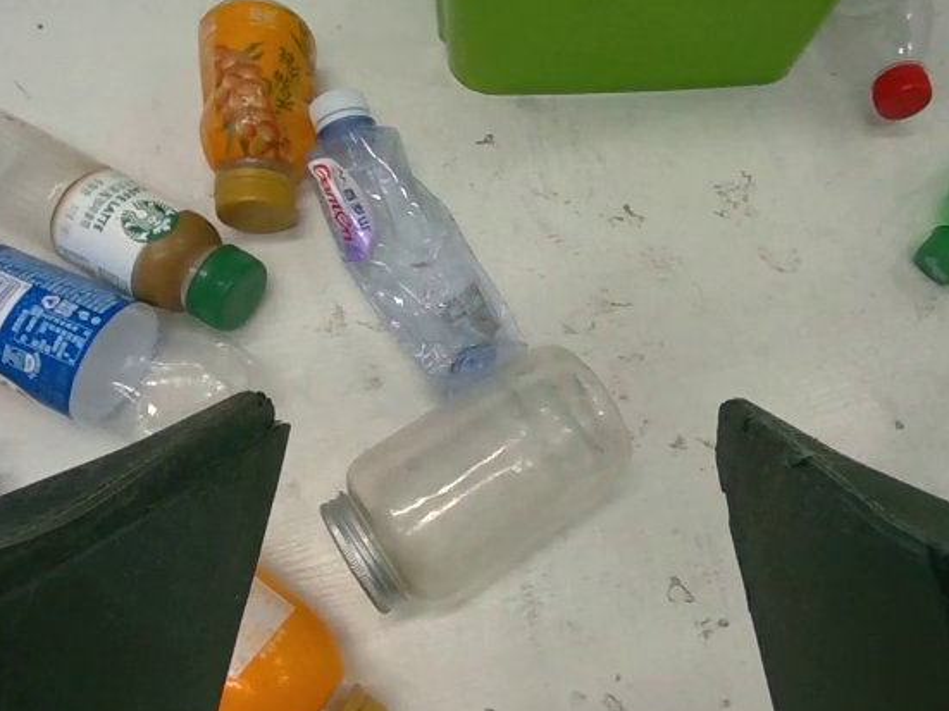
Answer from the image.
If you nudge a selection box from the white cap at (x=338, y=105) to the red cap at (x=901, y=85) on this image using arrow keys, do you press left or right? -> Right.
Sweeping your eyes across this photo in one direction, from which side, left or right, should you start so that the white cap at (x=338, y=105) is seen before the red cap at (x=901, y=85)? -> Left.
